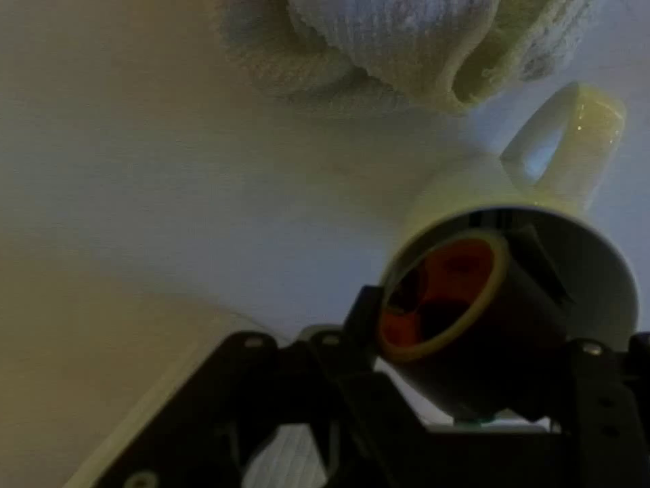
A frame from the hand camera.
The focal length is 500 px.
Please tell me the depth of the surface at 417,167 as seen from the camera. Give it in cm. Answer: Maybe 25.3cm.
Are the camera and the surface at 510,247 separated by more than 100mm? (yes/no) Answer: yes
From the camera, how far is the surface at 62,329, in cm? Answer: Around 35.2cm.
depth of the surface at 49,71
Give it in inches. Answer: Maybe 10.9in.
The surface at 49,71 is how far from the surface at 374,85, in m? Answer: Best guess: 0.187m.
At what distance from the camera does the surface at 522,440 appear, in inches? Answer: 3.7in from the camera.
